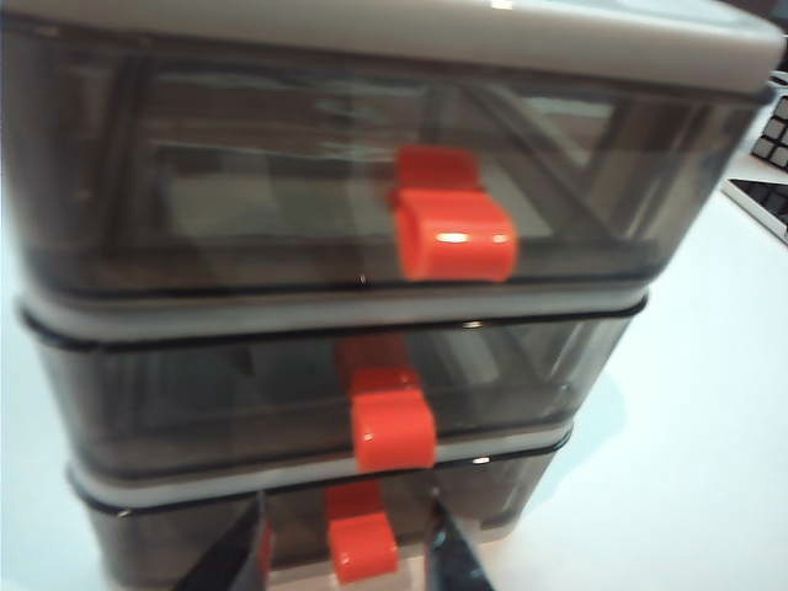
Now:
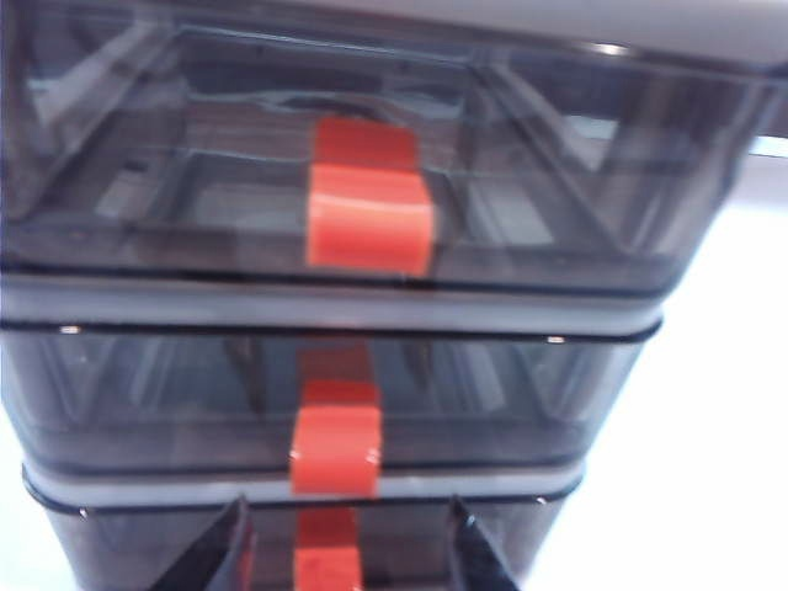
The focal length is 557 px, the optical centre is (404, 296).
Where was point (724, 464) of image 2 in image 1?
[657, 406]
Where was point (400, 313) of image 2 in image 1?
[444, 306]
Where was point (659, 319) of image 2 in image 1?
[646, 294]
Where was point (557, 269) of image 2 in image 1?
[571, 260]
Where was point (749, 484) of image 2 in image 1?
[678, 421]
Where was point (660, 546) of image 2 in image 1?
[616, 480]
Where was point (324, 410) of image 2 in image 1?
[374, 395]
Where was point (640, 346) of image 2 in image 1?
[630, 318]
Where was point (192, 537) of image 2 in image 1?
[236, 522]
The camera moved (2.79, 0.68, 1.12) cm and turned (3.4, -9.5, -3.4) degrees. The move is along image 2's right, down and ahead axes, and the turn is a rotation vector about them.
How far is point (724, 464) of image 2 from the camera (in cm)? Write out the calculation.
In image 1: (657, 406)
Lens distortion: small
Corrected for the turn = (657, 406) rotated by (-3.4, 9.5, 3.4) degrees = (775, 473)
Shift in x = 775 - 724 = 51 px
Pixels from centre = 775 - 404 = 371 px
Depth = (focal length · move right - pixels from centre · move ahead) / shift = (557 · 2.79 - 371 · 1.12) / 51 = (1554.03 - 415.52) / 51 = 1138.51 / 51 = 22.3 cm
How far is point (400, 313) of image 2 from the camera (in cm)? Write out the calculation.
In image 1: (444, 306)
Lens distortion: small
Corrected for the turn = (444, 306) rotated by (-3.4, 9.5, 3.4) degrees = (537, 345)
Shift in x = 537 - 400 = 137 px
Pixels from centre = 537 - 404 = 133 px
Depth = (focal length · move right - pixels from centre · move ahead) / shift = (557 · 2.79 - 133 · 1.12) / 137 = (1554.03 - 148.96) / 137 = 1405.07 / 137 = 10.3 cm
